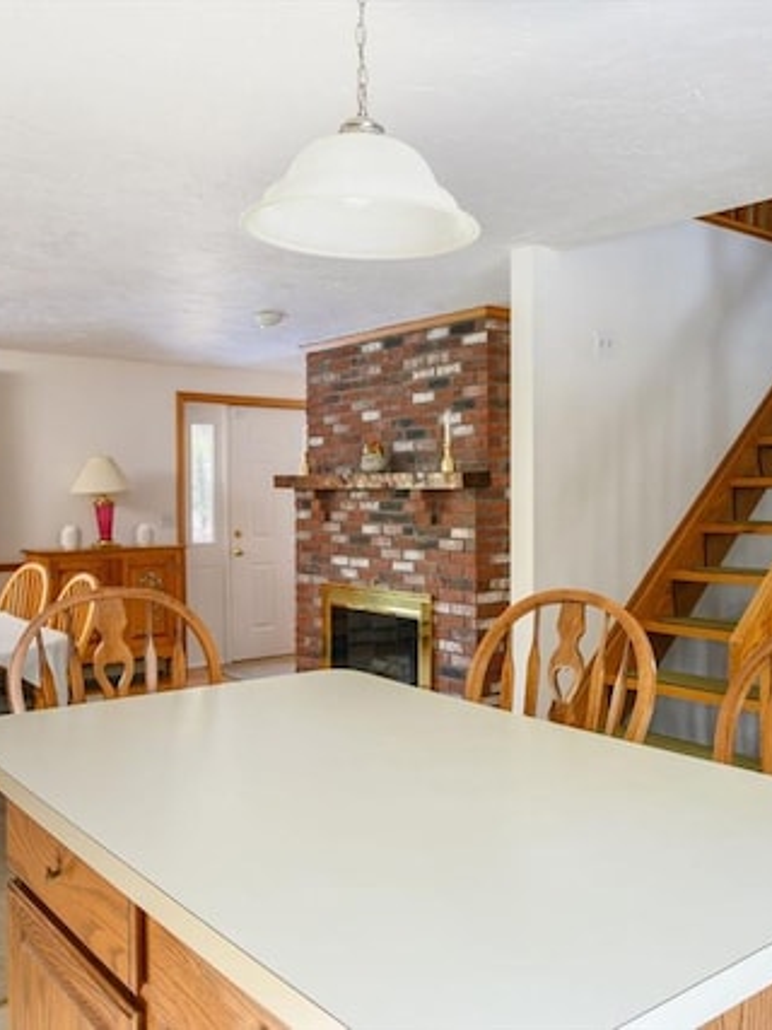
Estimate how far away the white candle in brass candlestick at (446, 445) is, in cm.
466.0
